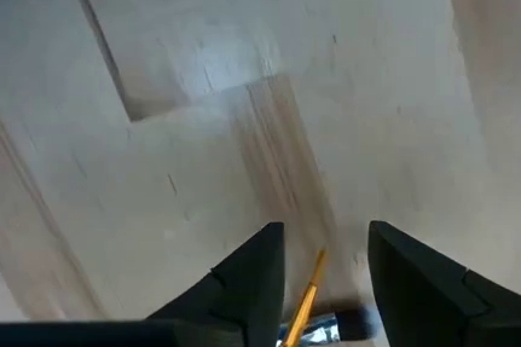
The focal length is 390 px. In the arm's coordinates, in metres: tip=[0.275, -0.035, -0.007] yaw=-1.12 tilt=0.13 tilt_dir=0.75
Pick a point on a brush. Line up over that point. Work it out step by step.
Brush: pixel (302, 306)
Where the gripper would land: (334, 234)
Offset right in the picture ≈ -0.009 m
Offset up in the picture ≈ -0.021 m
Picture right, in the arm's axes = (cos(yaw), sin(yaw)) = (cos(-1.12), sin(-1.12)) = (0.436, -0.900)
Picture up, in the arm's axes = (-sin(yaw), cos(yaw)) = (0.900, 0.436)
Move = offset right × picture right + offset up × picture up = -0.009 × (0.436, -0.900) + (-0.021) × (0.900, 0.436) = (-0.023, -0.001) m
Target = tip + move = (0.275, -0.035) + (-0.023, -0.001) = (0.252, -0.036) m
Distance to move = √((-0.023)² + (-0.001)²) = 0.023 m
Lined up already (within 0.02 m)? 0.023 ≥ 0.02, so no
